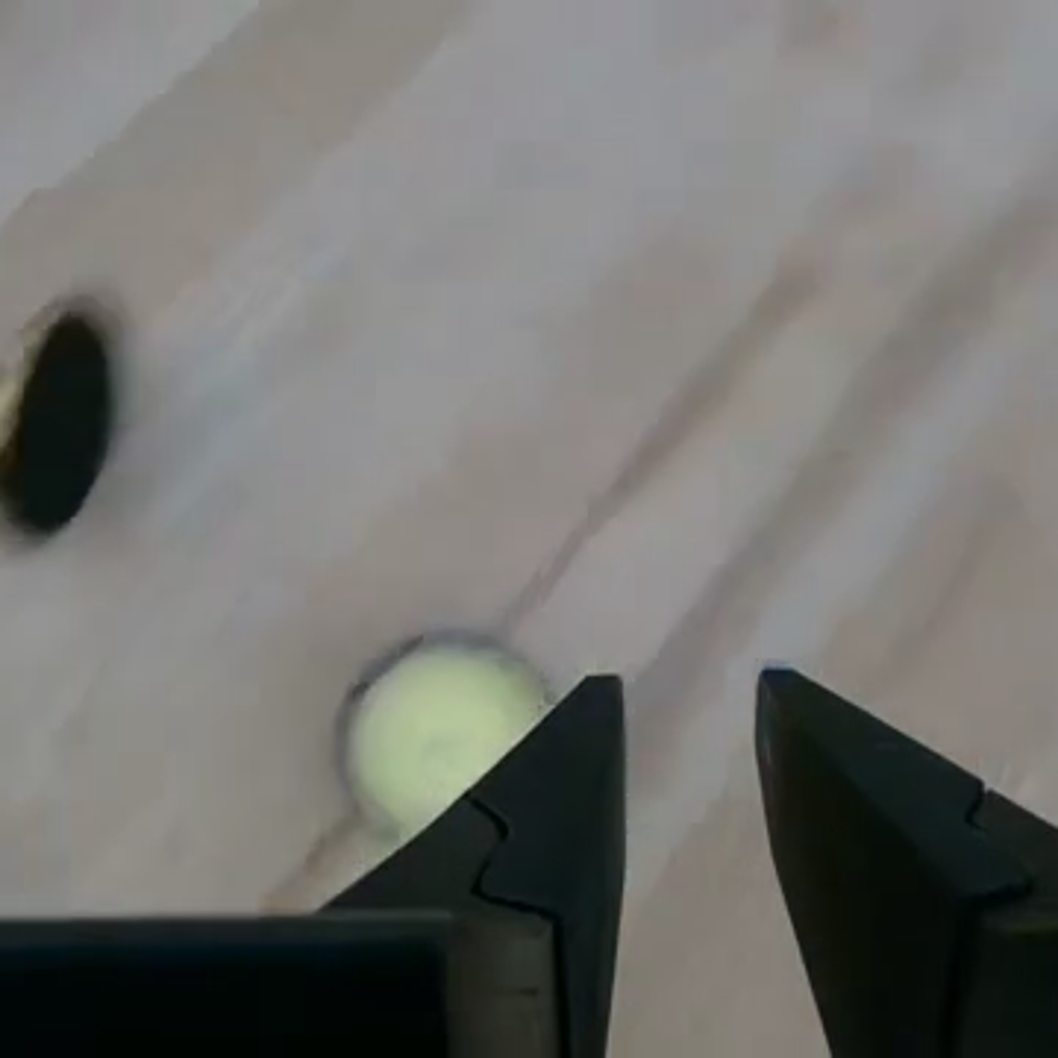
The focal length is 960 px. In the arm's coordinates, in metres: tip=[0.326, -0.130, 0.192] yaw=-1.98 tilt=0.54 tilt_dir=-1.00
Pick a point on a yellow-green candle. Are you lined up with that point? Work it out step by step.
Yellow-green candle: pixel (436, 724)
Where the gripper would land: (449, 660)
Gap right in the image ≈ -0.003 m
Gap up in the image ≈ -0.018 m
Image right, in the arm's axes = (cos(yaw), sin(yaw)) = (cos(-1.98), sin(-1.98)) = (-0.398, -0.917)
Image up, in the arm's axes = (-sin(yaw), cos(yaw)) = (0.917, -0.398)
Move = gap right × image right + gap up × image up = -0.003 × (-0.398, -0.917) + (-0.018) × (0.917, -0.398) = (-0.015, 0.010) m
Target = tip + move = (0.326, -0.130) + (-0.015, 0.010) = (0.311, -0.120) m
Length of the move = √((-0.015)² + 0.010²) = 0.018 m
Lined up (within 0.02 m)? 0.018 < 0.02, so yes
